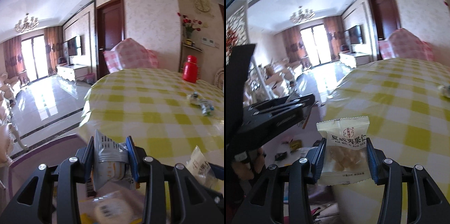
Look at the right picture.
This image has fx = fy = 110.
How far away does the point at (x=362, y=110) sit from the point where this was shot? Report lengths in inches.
Roughly 10.6 inches
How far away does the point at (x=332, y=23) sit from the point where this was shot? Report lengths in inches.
Roughly 149.6 inches
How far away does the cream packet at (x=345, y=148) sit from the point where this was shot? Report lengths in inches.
Roughly 4.3 inches
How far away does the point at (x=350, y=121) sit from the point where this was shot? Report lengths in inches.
Roughly 4.9 inches
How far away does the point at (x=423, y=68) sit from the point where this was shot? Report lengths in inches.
Roughly 19.3 inches
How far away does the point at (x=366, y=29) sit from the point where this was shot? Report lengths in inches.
Roughly 89.4 inches
